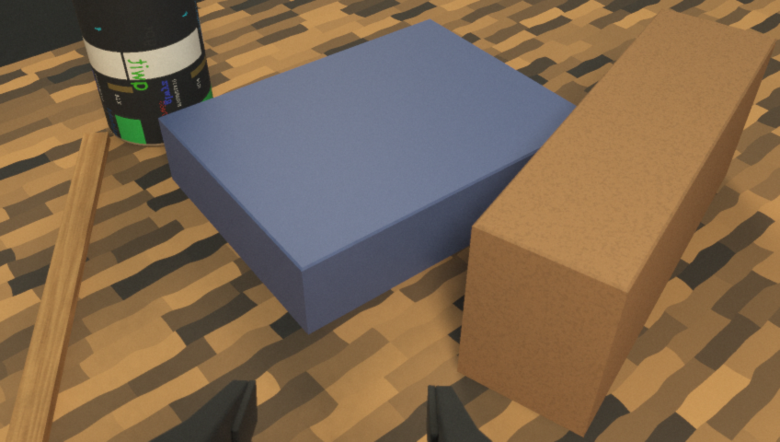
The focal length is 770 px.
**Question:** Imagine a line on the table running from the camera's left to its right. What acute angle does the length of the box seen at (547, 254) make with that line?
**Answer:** About 56 deg

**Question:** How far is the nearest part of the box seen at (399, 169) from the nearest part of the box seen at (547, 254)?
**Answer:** About 5 mm

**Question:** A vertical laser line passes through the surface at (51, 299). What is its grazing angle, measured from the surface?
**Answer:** About 90 deg

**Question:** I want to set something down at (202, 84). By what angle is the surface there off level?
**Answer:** About 90 deg

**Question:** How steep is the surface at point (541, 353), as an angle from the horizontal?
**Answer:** About 90 deg

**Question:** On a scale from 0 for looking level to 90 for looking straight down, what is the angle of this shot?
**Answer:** About 42 deg

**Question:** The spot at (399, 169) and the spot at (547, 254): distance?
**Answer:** About 102 mm

